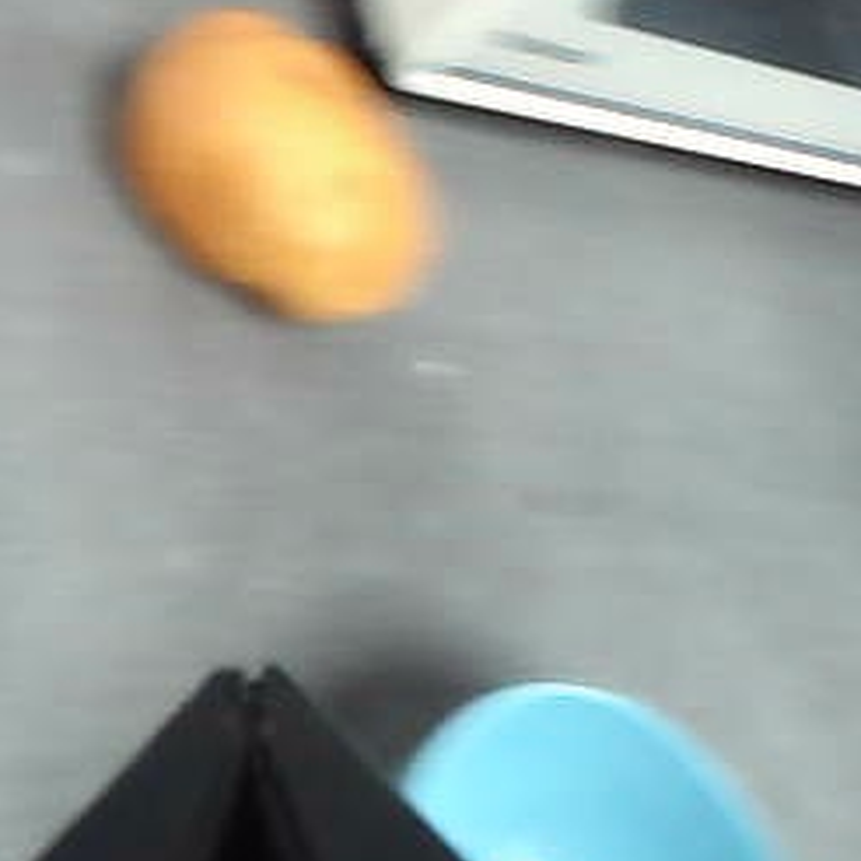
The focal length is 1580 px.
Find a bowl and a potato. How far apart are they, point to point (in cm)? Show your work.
Bowl: at (624, 845), depth ≈ 39.5 cm
Potato: at (278, 162), depth ≈ 41.4 cm
Gap in the image plane ≈ 19.3 cm
Depth gap = 41.4 − 39.5 = 1.9 cm
Total distance = √(gap in the image plane² + depth gap²) = √(19.3² + 1.9²) = 19.4 cm
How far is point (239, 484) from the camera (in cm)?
42.0
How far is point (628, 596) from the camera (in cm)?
47.9
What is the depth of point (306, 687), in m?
0.40
